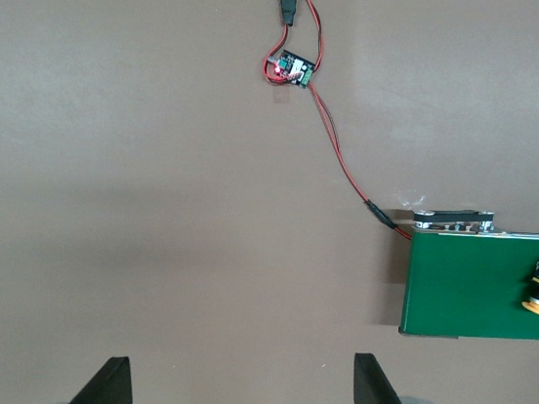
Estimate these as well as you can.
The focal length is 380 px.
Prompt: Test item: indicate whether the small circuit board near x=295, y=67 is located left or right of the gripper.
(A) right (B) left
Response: A

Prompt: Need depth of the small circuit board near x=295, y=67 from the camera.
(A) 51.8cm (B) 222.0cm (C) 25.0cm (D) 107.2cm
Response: A

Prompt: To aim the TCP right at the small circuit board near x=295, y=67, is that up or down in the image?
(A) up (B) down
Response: A

